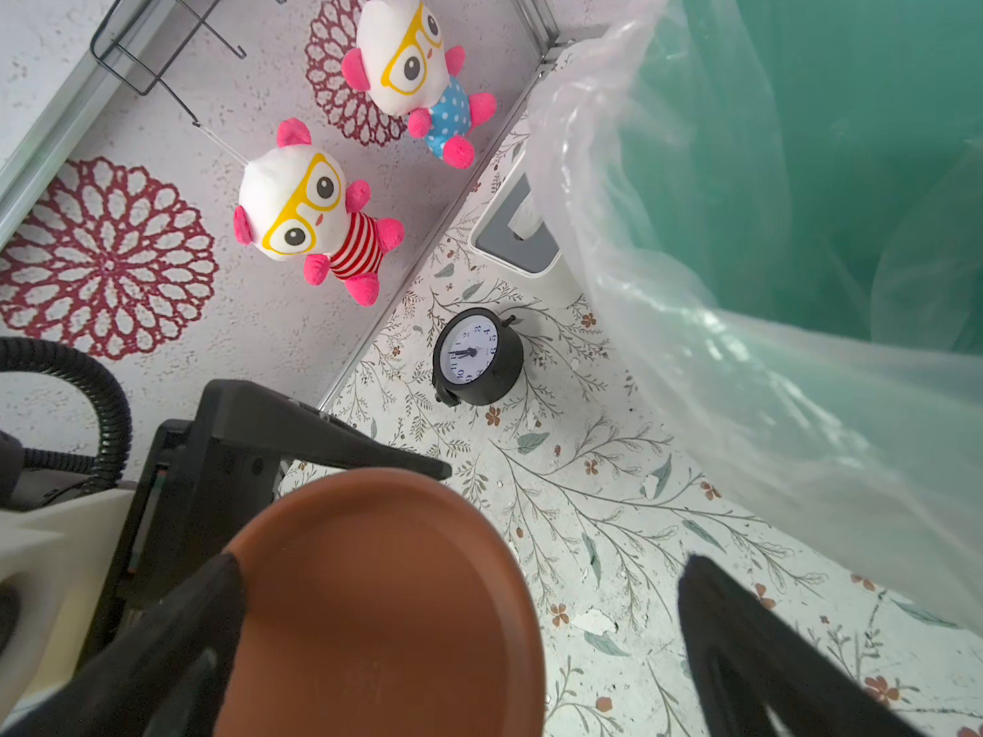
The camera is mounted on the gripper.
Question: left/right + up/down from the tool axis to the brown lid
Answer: About 0.017m to the left and 0.011m down.

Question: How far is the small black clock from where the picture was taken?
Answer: It's 0.439m away.

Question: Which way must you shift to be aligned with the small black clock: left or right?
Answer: Right, judging by the image.

